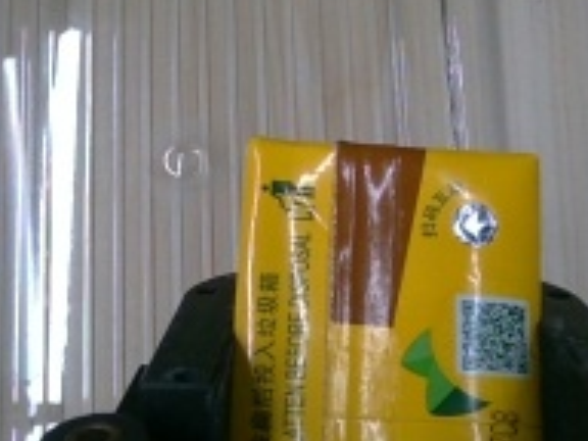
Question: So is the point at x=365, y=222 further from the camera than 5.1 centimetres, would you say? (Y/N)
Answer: Y

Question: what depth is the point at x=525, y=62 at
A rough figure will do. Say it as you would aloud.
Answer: twenty-five centimetres

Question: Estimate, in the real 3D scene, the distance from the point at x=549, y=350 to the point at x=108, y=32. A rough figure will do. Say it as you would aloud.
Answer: twenty-two centimetres

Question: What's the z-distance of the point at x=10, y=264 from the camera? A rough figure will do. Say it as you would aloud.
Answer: twenty-three centimetres

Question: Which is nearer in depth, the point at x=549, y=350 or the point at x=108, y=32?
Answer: the point at x=549, y=350

